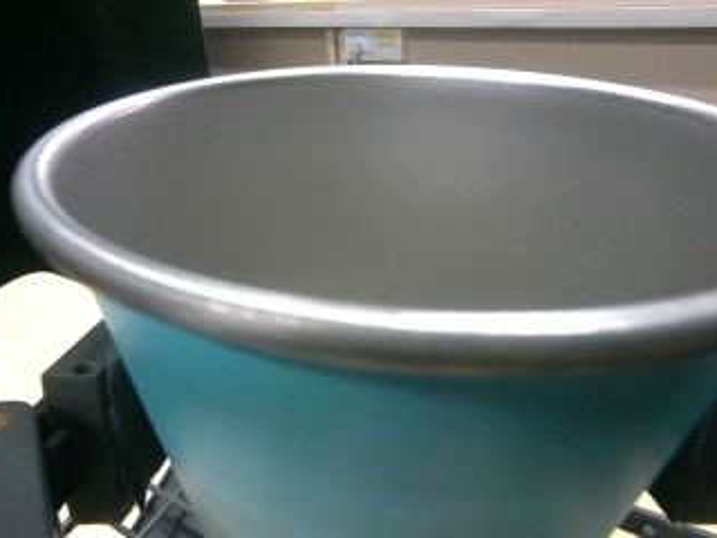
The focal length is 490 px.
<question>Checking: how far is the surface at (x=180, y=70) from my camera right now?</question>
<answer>111.6 cm</answer>
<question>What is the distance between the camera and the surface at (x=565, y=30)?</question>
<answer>121.6 cm</answer>
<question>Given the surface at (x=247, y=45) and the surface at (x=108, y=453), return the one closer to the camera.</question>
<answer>the surface at (x=108, y=453)</answer>
